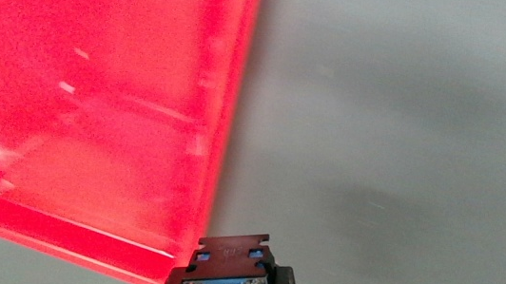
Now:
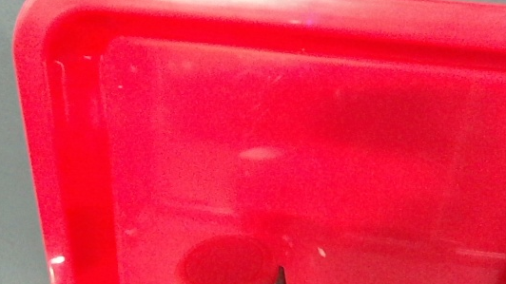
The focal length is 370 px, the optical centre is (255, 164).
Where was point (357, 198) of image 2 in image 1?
[101, 11]
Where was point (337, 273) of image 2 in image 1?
[98, 72]
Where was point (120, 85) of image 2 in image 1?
out of view
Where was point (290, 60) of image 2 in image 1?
out of view
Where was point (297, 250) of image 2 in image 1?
[70, 50]
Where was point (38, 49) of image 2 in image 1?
out of view
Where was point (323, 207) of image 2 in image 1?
[81, 16]
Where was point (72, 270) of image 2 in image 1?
out of view
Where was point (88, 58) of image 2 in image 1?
out of view
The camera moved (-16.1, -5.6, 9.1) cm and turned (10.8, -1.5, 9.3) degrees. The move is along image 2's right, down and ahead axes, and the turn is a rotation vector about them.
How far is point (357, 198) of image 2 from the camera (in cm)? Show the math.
Same point in image 1: (101, 11)
Lens distortion: small
Corrected for the turn = (101, 11) rotated by (-10.8, 1.5, -9.3) degrees = (104, 112)
Parallax in x = 104 - 357 = -253 px
Pixels from centre = 104 - 255 = -151 px
Depth = (focal length * move right - pixels from centre * move ahead) / parallax = (370 * (-16.1) - (-151) * 9.1) / (-253) = (-5957 - (-1374.1)) / (-253) = -4582.9 / (-253) = 18.1 cm
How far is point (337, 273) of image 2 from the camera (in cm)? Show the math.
Same point in image 1: (98, 72)
Lens distortion: small
Corrected for the turn = (98, 72) rotated by (-10.8, 1.5, -9.3) degrees = (106, 169)
Parallax in x = 106 - 337 = -231 px
Pixels from centre = 106 - 255 = -149 px
Depth = (focal length * move right - pixels from centre * move ahead) / parallax = (370 * (-16.1) - (-149) * 9.1) / (-231) = (-5957 - (-1355.9)) / (-231) = -4601.1 / (-231) = 19.9 cm
